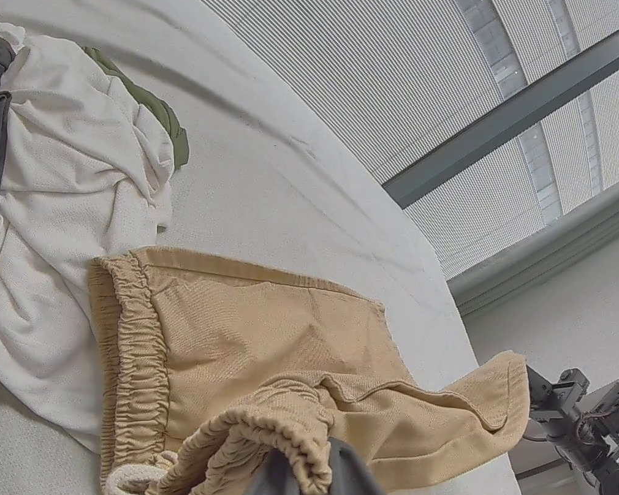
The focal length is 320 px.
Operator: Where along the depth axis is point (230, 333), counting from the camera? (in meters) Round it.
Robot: About 0.20m.
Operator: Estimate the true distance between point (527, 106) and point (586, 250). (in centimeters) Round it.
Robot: Somewhere around 107cm.
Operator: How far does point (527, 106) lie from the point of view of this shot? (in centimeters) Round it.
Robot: Its depth is about 117cm.
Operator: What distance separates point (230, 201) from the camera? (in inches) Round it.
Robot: 15in from the camera.
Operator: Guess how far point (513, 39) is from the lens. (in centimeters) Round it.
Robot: Close to 106cm.
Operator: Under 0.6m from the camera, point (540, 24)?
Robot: no
